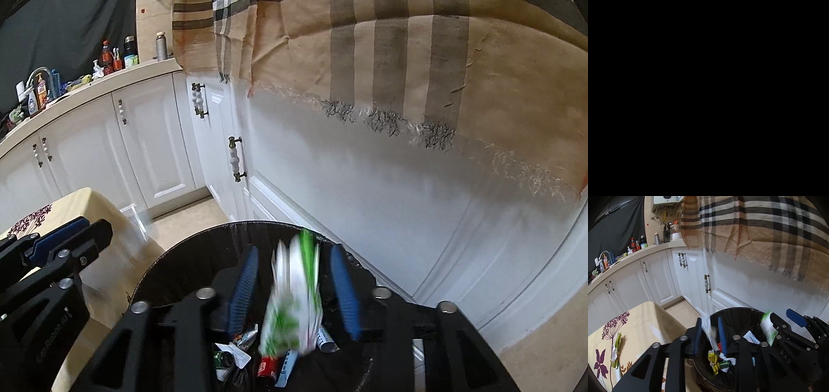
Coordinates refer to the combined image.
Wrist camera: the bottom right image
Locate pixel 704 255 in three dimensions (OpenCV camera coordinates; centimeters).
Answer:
(-2.6, -22.3, 46.0)

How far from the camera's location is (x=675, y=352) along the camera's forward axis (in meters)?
0.060

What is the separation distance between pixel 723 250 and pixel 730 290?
200 millimetres

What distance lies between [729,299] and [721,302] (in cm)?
7.5

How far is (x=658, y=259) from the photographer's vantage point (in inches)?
30.95

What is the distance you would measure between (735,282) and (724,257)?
11.6 centimetres

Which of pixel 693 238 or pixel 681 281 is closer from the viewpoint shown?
pixel 693 238

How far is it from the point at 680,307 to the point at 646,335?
1020mm

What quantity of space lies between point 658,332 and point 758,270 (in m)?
0.336

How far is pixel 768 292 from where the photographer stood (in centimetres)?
27.4

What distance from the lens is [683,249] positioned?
0.620 metres

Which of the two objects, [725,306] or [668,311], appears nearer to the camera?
[725,306]

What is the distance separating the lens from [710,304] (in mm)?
653

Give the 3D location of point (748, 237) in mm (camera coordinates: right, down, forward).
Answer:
(104, -163, 196)

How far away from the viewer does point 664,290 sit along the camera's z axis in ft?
3.288

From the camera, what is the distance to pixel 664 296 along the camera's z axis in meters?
1.047

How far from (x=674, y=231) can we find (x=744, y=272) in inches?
41.91

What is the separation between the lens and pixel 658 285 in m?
0.923

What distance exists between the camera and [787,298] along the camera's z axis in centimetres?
21.7

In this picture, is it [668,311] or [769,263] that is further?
[668,311]

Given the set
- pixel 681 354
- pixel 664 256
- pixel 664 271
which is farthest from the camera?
pixel 664 271

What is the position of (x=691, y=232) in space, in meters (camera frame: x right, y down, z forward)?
(-0.085, -0.291, 0.338)

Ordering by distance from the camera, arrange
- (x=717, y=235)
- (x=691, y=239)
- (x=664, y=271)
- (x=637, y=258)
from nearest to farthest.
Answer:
(x=717, y=235), (x=691, y=239), (x=637, y=258), (x=664, y=271)
